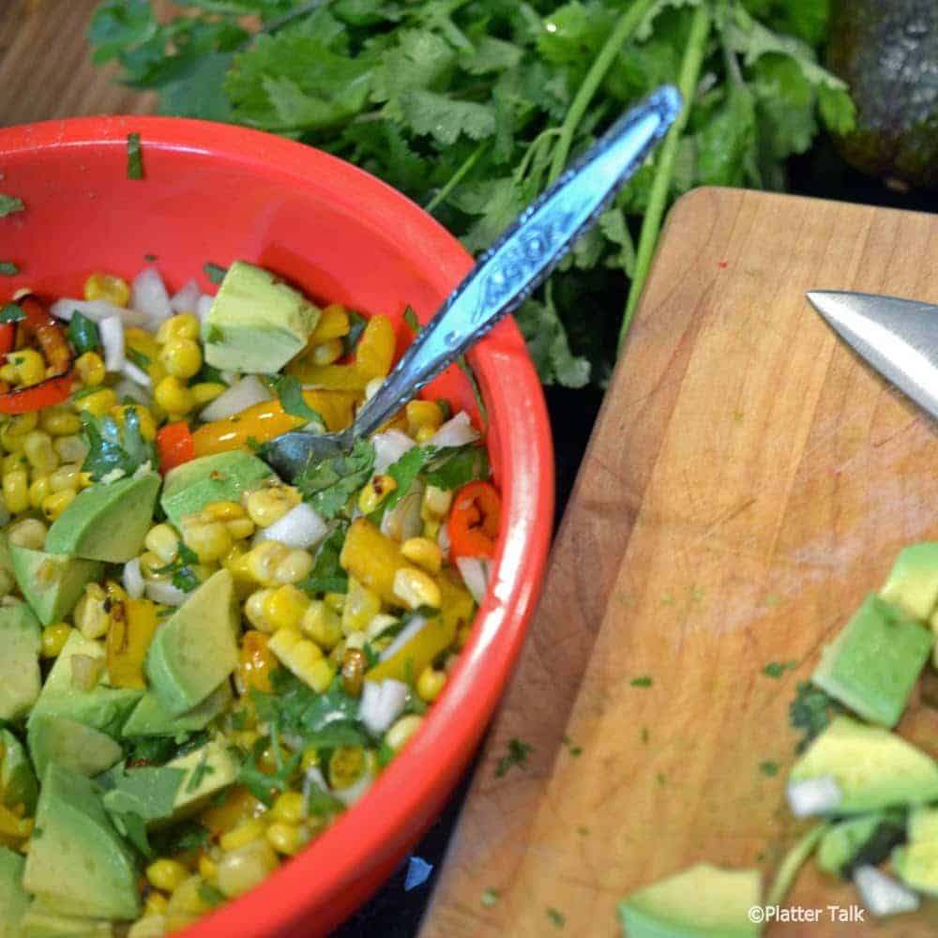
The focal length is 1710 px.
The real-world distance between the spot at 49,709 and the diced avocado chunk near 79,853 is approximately 4 centimeters.
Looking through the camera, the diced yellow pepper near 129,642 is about 41 centimeters away.
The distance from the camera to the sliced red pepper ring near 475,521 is 41 centimeters.
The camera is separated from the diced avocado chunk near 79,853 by 39 centimeters.
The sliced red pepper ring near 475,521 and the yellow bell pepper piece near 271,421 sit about 6 centimeters from each other.
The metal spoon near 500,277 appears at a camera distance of 40 centimeters.
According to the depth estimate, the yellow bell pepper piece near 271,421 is 44 centimeters from the camera.
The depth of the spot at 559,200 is 39 centimeters.
